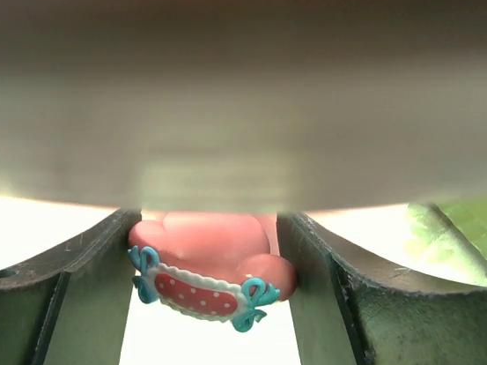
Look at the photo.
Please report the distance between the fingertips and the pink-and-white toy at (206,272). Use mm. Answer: 51
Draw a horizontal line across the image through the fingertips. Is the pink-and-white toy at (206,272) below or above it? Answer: below
